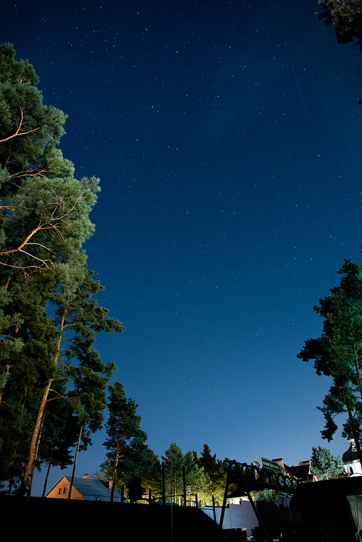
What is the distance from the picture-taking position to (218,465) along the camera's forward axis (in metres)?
56.9

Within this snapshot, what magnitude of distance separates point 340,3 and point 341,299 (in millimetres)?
14572

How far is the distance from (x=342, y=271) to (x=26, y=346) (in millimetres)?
19191

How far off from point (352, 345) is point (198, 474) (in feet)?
124

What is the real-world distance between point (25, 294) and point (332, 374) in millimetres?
17346

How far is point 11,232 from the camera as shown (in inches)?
544

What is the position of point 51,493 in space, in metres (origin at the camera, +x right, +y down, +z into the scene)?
(-18.84, 32.32, 47.09)

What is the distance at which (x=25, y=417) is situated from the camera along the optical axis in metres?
22.2

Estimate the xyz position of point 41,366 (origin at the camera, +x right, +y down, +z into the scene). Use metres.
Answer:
(-7.02, 4.81, 16.36)

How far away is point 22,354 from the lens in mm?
15945

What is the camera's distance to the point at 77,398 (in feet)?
65.9

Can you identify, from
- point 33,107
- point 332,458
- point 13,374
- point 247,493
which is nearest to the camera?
point 247,493

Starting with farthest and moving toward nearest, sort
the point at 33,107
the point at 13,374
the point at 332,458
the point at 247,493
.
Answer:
the point at 332,458 > the point at 13,374 > the point at 33,107 > the point at 247,493

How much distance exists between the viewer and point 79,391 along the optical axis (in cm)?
2095

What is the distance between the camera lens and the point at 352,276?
66.4 feet

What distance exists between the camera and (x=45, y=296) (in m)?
19.5

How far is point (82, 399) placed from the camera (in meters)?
20.0

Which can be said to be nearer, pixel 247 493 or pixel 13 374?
pixel 247 493

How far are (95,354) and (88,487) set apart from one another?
3065 cm

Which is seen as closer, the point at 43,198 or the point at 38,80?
the point at 43,198

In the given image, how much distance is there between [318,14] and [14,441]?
21.4m

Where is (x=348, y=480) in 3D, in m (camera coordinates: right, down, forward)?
(10.83, 13.52, 21.00)

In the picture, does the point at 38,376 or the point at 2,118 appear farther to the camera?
the point at 38,376
